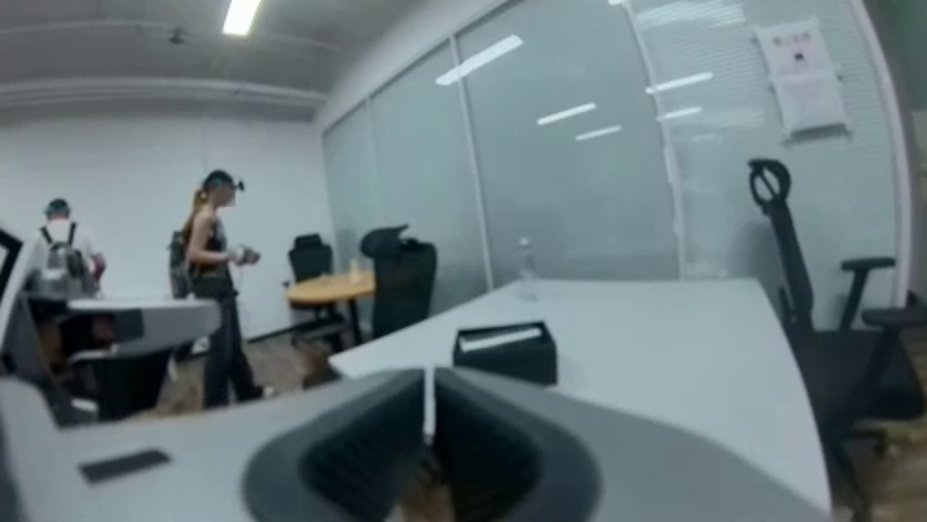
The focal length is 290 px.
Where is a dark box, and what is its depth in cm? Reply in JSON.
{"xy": [505, 352], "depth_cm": 51.5}
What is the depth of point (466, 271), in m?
2.010
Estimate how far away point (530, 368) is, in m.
0.506
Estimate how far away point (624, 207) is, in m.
1.238
